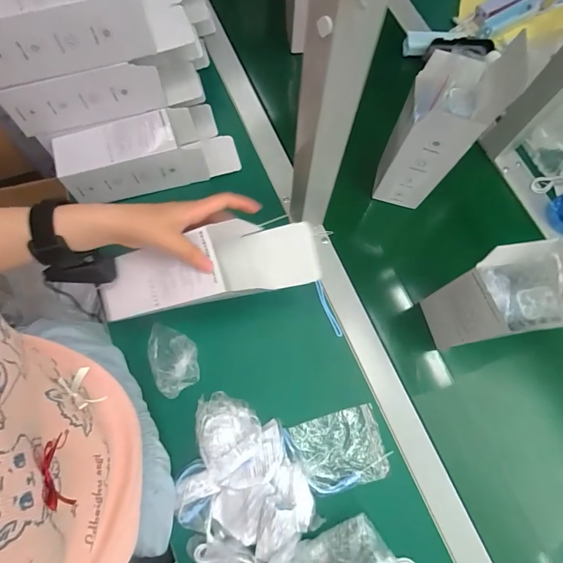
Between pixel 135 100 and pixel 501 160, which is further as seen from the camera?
pixel 501 160

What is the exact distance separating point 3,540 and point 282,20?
40.59 inches

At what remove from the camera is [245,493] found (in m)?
0.419

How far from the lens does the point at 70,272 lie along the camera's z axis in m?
0.384

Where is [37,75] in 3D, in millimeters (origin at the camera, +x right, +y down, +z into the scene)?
(-287, -243, 418)

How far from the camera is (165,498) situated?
397 millimetres

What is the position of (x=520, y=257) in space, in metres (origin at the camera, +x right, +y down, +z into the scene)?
(0.234, -0.023, 0.349)

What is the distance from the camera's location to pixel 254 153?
584mm

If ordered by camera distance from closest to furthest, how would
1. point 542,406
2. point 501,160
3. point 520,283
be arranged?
point 520,283 < point 542,406 < point 501,160

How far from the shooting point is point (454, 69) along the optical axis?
0.405m

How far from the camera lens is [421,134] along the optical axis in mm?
415

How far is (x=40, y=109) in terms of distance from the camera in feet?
1.481

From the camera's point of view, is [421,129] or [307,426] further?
[307,426]

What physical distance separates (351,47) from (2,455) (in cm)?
31.7

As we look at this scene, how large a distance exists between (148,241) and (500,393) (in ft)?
1.606

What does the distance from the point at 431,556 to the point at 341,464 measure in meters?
0.146

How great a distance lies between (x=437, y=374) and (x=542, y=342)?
14.5 cm

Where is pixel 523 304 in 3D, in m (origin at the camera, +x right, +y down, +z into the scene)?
(0.236, 0.023, 0.346)

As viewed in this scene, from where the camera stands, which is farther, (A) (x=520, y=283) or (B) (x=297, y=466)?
(B) (x=297, y=466)

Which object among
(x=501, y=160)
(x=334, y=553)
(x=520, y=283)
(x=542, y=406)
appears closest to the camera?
(x=520, y=283)

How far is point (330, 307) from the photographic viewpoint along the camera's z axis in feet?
1.673

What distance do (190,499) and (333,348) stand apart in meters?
0.261

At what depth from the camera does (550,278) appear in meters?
0.338
